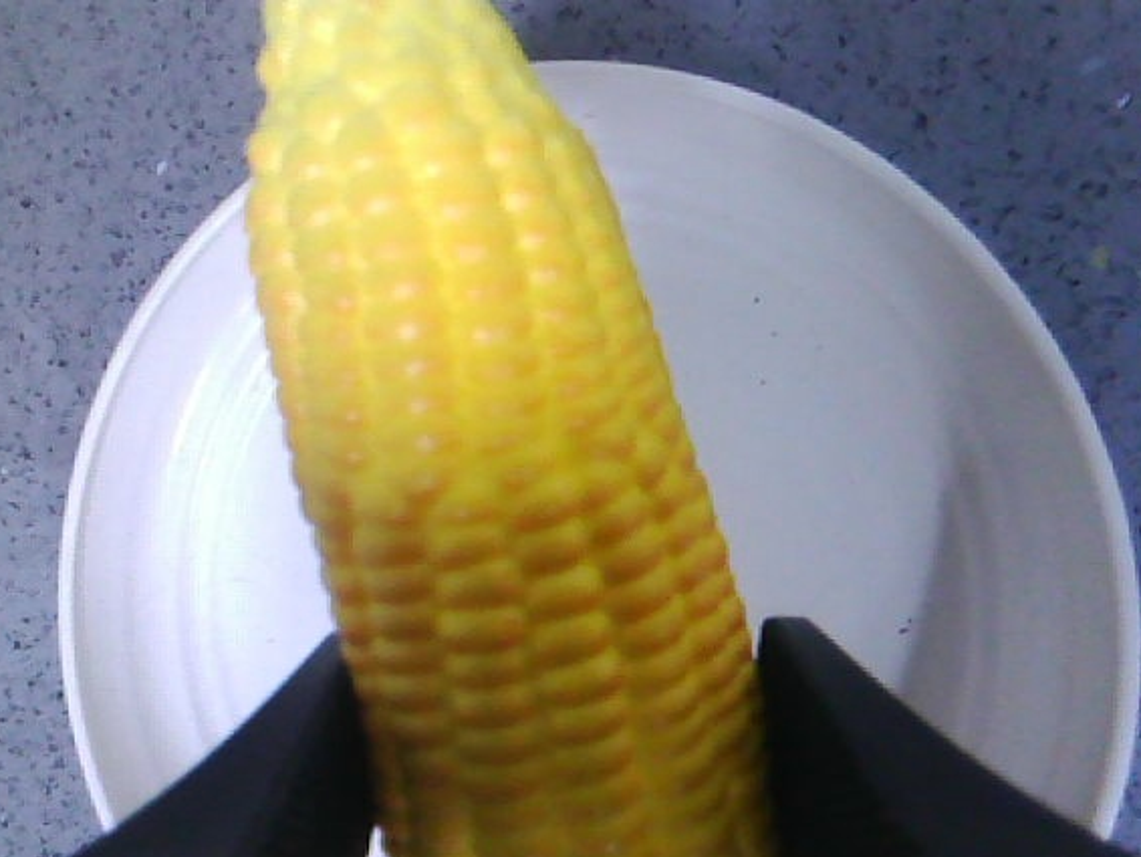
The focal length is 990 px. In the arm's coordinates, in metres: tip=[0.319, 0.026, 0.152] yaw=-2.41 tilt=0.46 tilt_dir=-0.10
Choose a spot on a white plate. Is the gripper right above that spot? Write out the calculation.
White plate: at (900, 444)
Spot straight below the gripper: (565, 693)
Gap right in the image ≈ 0.039 m
Gap up in the image ≈ 0.030 m
Image right, in the arm's axes = (cos(yaw), sin(yaw)) = (cos(-2.41), sin(-2.41)) = (-0.744, -0.668)
Image up, in the arm's axes = (-sin(yaw), cos(yaw)) = (0.668, -0.744)
Move = gap right × image right + gap up × image up = 0.039 × (-0.744, -0.668) + 0.030 × (0.668, -0.744) = (-0.009, -0.048) m
New position = tip + move = (0.319, 0.026) + (-0.009, -0.048) = (0.310, -0.022) m
Distance to move = √((-0.009)² + (-0.048)²) = 0.049 m
Lined up (within 0.02 m)? 0.049 ≥ 0.02, so no
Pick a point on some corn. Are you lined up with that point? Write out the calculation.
Corn: at (504, 495)
Spot straight below the gripper: (565, 693)
Gap right in the image ≈ 0.000 m
Gap up in the image ≈ 0.027 m
Image right, in the arm's axes = (cos(yaw), sin(yaw)) = (cos(-2.41), sin(-2.41)) = (-0.744, -0.668)
Image up, in the arm's axes = (-sin(yaw), cos(yaw)) = (0.668, -0.744)
Move = gap right × image right + gap up × image up = 0.000 × (-0.744, -0.668) + 0.027 × (0.668, -0.744) = (0.018, -0.020) m
New position = tip + move = (0.319, 0.026) + (0.018, -0.020) = (0.337, 0.006) m
Distance to move = √(0.018² + (-0.020)²) = 0.027 m
Lined up (within 0.02 m)? 0.027 ≥ 0.02, so no
